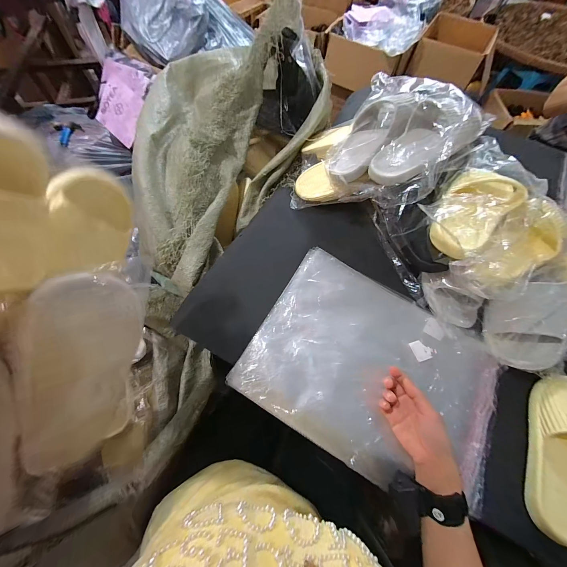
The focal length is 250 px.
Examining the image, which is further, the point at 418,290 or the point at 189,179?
the point at 189,179

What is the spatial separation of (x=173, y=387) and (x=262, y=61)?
0.863 metres

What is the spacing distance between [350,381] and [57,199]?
44.5cm

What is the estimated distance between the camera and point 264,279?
60.6cm

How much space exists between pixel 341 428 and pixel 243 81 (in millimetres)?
822

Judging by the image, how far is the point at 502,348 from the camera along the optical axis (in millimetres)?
427

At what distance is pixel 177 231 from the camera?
0.549 m

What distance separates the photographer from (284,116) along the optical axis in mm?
793

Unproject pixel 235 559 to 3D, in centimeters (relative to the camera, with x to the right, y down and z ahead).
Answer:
(-3.8, 21.9, 19.5)

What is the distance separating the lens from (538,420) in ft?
1.279

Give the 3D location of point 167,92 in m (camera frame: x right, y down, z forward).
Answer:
(-0.309, -0.511, 0.657)

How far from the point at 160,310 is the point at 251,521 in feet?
1.507

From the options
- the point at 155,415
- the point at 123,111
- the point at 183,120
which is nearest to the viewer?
the point at 155,415

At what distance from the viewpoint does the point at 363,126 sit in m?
0.531

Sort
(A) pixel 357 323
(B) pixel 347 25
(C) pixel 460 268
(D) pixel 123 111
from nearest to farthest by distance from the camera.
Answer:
(C) pixel 460 268
(A) pixel 357 323
(D) pixel 123 111
(B) pixel 347 25

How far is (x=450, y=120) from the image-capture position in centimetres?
45.1

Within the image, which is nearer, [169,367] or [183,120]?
[169,367]

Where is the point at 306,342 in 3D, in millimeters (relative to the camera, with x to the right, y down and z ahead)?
(41, 105, 438)

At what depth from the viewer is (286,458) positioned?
1.973ft

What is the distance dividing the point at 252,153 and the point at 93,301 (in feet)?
2.085

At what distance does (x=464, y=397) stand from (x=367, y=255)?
338mm

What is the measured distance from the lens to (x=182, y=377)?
1.919 ft

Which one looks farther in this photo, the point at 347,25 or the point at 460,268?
the point at 347,25
